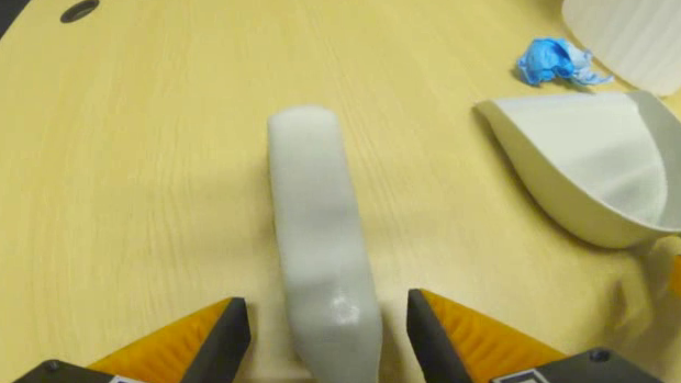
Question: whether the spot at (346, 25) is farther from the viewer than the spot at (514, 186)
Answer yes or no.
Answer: yes

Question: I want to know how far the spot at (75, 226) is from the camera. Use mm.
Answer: 181

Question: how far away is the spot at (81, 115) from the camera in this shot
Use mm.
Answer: 219

